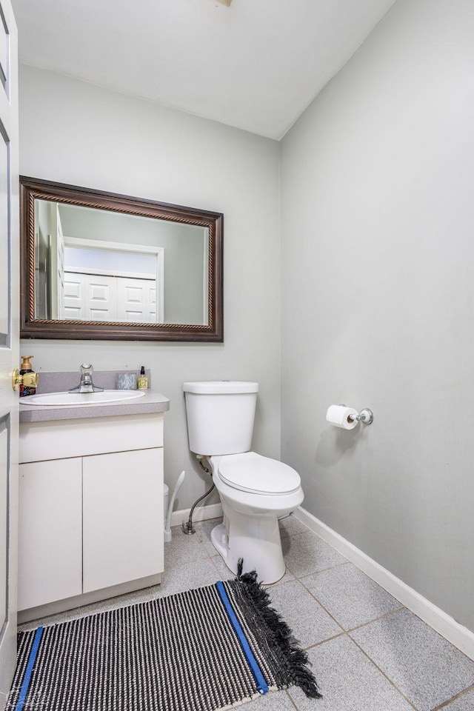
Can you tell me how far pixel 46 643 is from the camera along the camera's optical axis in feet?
3.88

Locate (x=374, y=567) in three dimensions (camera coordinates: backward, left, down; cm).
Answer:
(-152, -61, 94)

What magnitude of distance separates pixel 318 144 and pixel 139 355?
5.03 ft

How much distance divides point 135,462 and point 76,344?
741mm

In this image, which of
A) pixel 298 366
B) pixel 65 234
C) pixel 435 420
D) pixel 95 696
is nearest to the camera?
pixel 95 696

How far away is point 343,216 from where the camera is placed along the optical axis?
1.73 metres

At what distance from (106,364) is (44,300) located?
43 centimetres

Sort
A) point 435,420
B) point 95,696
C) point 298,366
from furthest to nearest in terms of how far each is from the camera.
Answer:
1. point 298,366
2. point 435,420
3. point 95,696

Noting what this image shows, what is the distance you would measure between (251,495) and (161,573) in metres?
0.53

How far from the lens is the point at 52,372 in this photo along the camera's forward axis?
66.1 inches

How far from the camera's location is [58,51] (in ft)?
5.36

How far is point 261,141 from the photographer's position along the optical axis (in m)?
2.23

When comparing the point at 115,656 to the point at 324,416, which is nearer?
the point at 115,656

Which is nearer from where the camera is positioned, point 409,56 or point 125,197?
point 409,56

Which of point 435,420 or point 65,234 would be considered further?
point 65,234

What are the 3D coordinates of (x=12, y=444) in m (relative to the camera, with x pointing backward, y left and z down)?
(-1.01, 0.66, 0.26)

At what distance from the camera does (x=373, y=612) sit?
1335mm

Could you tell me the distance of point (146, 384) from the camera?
184 cm

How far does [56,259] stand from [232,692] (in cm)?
187

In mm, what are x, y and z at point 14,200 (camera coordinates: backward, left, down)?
(-1044, 675, -470)

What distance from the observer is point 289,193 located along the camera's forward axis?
218cm

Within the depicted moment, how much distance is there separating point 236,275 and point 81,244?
890 millimetres

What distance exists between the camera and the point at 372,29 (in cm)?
153
